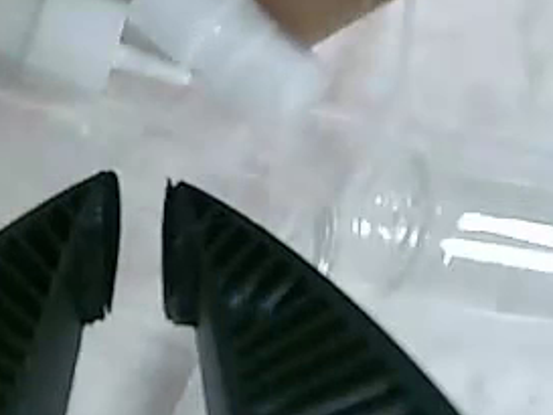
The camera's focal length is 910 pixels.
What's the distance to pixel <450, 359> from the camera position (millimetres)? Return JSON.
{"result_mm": 226}
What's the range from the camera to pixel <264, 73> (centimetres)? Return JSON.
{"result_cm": 19.9}
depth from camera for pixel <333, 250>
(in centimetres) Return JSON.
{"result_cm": 22.0}
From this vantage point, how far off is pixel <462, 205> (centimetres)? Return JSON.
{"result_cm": 23.2}
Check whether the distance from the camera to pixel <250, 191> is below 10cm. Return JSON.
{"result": false}
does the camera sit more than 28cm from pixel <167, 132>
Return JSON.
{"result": false}
